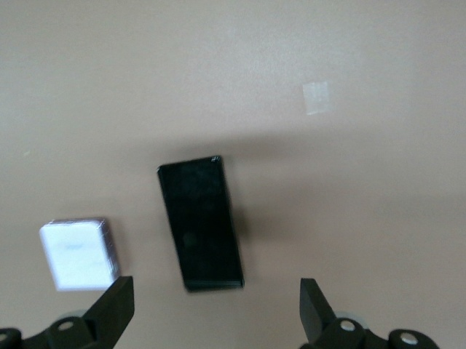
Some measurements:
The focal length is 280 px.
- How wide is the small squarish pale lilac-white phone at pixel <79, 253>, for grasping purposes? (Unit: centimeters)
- Roughly 8.3 cm.
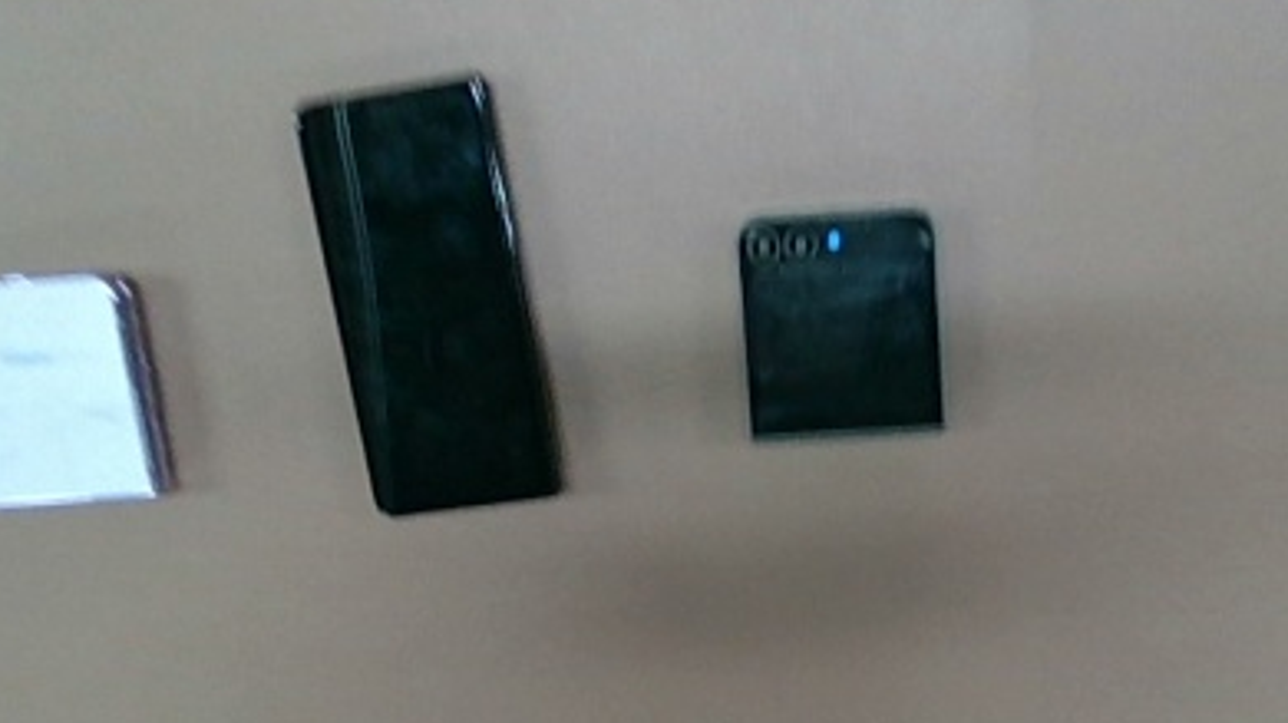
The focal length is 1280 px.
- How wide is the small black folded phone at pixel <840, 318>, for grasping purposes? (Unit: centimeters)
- Roughly 7.1 cm.
